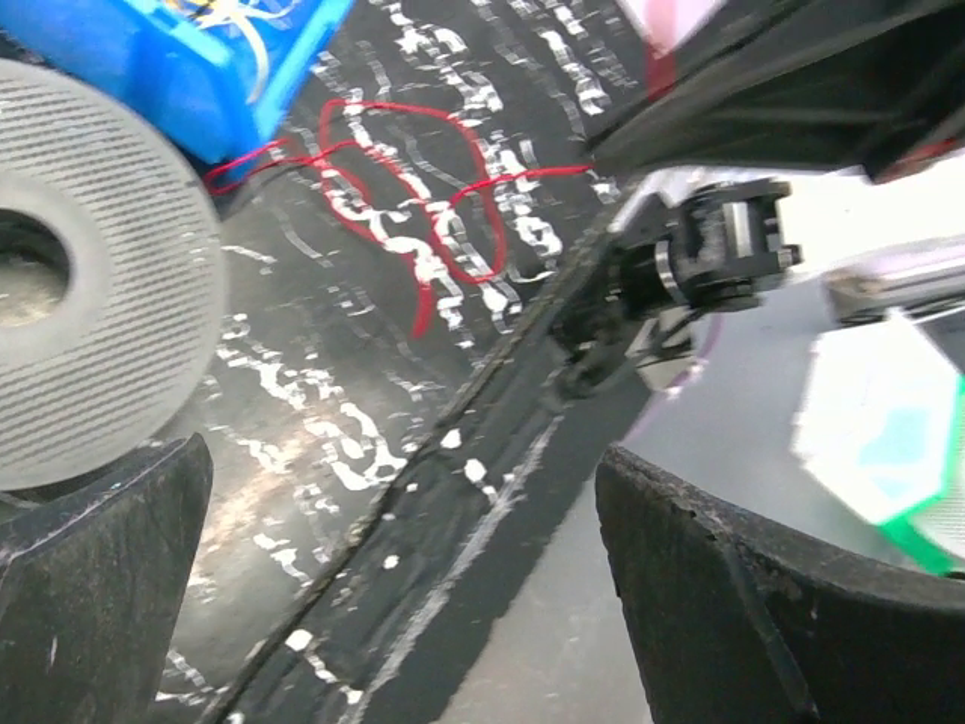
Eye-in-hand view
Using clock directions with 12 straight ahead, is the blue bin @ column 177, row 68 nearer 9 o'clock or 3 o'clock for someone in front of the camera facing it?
3 o'clock
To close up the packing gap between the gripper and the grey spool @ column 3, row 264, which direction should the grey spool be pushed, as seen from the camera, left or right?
right
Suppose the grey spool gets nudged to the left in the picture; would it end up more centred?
no
